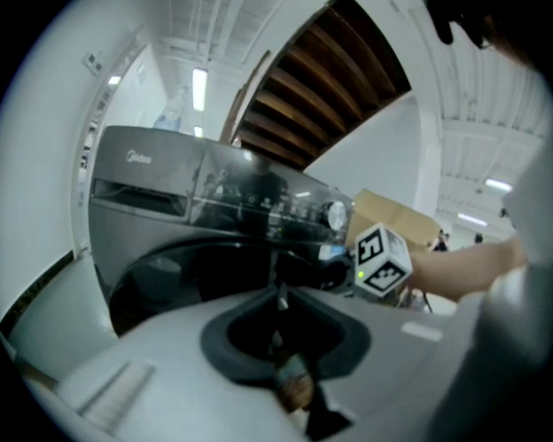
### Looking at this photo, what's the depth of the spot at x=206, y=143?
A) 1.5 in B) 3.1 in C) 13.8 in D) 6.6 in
D)

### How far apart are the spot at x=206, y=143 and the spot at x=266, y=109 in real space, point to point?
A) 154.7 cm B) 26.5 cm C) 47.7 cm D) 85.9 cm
A)

